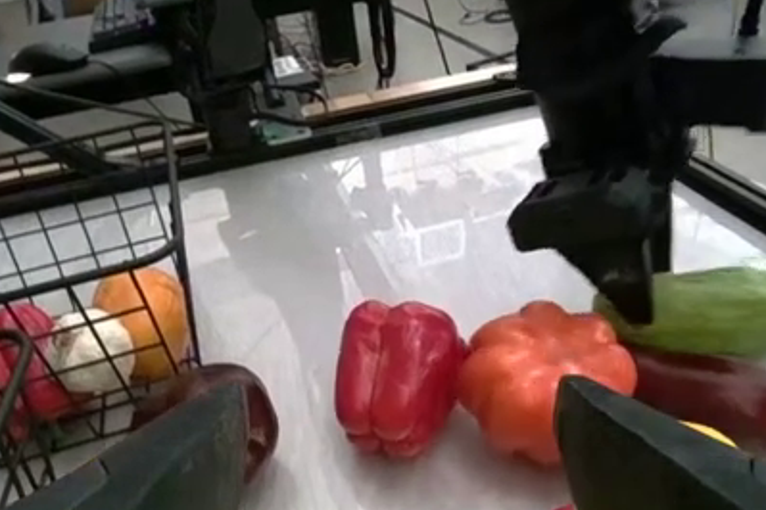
To shift a zoomed-in viewing window from the red pepper near (402,346) over to the cucumber, would the window move right or left?
Answer:
right
Would cropping away the left half of the photo leave the cucumber in it?
Answer:
yes
